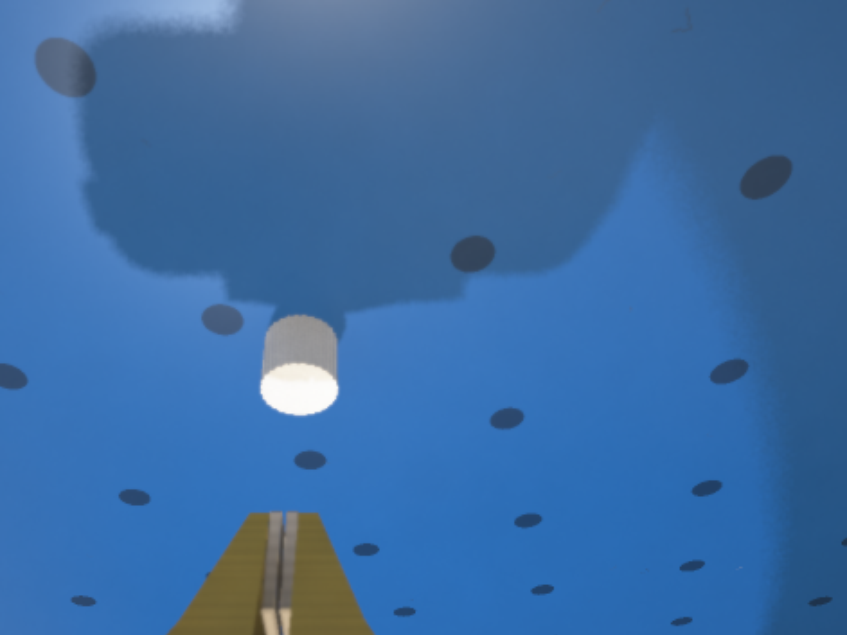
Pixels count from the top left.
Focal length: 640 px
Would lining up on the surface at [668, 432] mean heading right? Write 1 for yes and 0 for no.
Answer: 1
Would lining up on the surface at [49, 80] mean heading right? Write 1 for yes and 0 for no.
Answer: 0
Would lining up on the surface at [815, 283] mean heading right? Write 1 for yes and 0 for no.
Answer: 1
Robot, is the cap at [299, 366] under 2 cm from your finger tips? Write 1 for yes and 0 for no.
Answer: 0
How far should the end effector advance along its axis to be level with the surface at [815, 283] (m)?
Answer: 0.052 m.
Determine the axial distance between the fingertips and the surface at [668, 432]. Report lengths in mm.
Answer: 52 mm.
